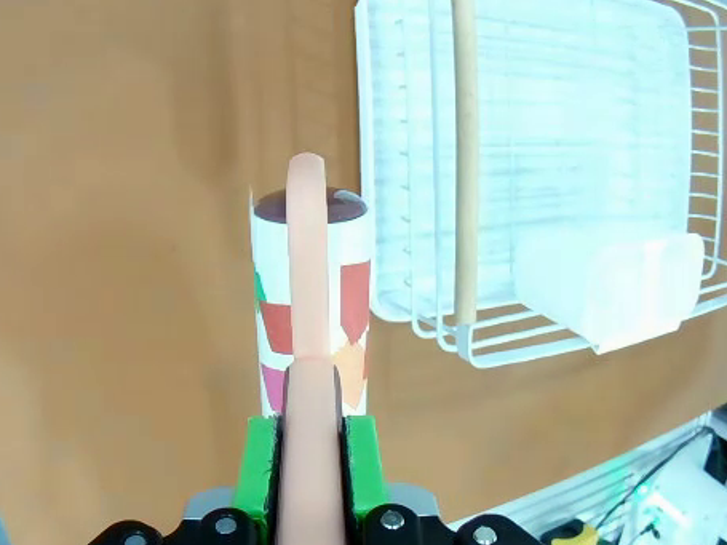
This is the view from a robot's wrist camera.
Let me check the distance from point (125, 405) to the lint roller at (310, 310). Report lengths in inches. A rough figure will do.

The distance is about 13 inches.

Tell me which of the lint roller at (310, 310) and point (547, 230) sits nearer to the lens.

The lint roller at (310, 310) is in front.

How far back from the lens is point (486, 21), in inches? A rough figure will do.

I'd estimate 19 inches.

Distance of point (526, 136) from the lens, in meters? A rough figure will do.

That's 0.51 meters.

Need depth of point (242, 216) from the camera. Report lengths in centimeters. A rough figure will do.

Somewhere near 43 centimeters.

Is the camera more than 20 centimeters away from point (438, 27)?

yes

